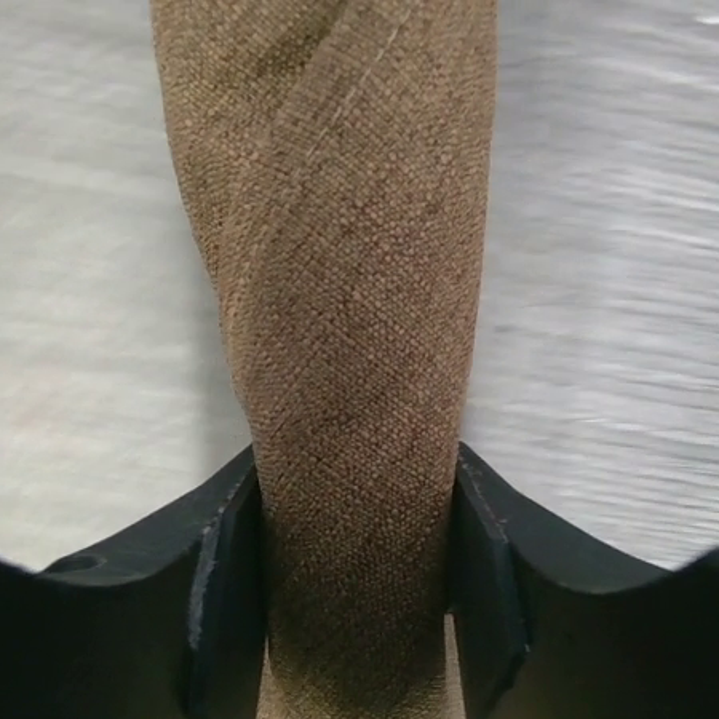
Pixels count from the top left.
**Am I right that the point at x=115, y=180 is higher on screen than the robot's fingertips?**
yes

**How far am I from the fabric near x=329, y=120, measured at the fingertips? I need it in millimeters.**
80

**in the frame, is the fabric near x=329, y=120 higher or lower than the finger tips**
higher

